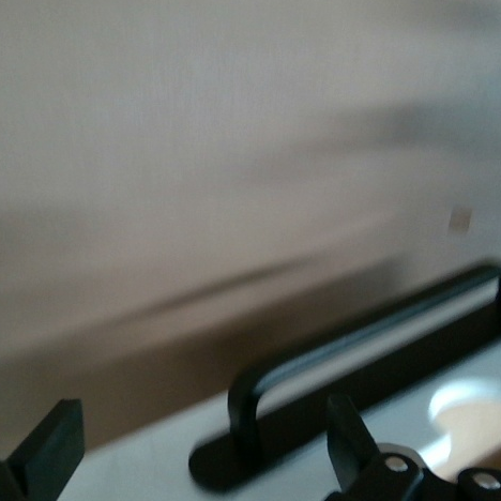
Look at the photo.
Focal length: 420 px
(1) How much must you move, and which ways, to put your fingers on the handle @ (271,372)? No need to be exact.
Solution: To bring the fingertips to the handle @ (271,372), the gripper must move 1 in to the right, 1 in up and 0 in forward.
